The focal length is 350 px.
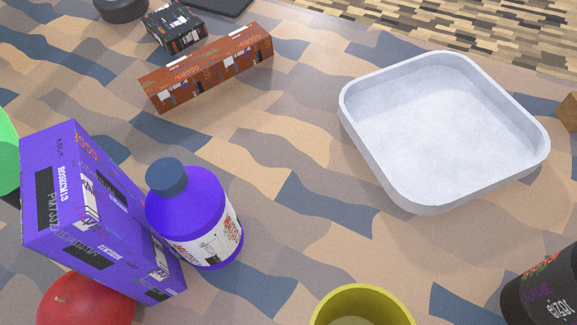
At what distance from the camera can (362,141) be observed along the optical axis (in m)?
0.412

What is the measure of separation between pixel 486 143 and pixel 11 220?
57.8 centimetres

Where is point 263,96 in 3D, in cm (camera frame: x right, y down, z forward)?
(-3.6, -9.4, 50.0)

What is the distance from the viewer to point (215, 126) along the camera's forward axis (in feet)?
1.566

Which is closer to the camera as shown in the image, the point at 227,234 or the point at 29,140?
the point at 29,140

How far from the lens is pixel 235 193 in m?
0.418

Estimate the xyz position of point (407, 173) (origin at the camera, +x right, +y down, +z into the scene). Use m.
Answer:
(0.138, 0.013, 0.408)

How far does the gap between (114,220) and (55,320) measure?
11.6 cm

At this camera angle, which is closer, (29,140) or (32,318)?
(29,140)

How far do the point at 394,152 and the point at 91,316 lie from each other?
1.146 ft

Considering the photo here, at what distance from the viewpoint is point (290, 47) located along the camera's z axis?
1.809 ft

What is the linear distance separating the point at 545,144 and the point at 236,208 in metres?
0.351

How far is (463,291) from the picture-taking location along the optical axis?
0.337 m

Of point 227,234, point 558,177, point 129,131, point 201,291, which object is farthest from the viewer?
point 129,131

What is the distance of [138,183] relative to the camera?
0.439m

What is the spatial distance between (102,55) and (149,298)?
42.9 centimetres

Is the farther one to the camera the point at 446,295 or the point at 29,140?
the point at 446,295

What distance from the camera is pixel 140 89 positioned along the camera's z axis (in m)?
0.530

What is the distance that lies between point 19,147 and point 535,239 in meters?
0.460

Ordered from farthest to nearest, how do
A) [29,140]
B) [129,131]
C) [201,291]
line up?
[129,131] → [201,291] → [29,140]

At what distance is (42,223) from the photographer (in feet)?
0.693

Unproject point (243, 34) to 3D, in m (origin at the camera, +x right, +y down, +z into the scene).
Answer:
(-0.067, -0.189, 0.521)

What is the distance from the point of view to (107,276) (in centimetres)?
27.4
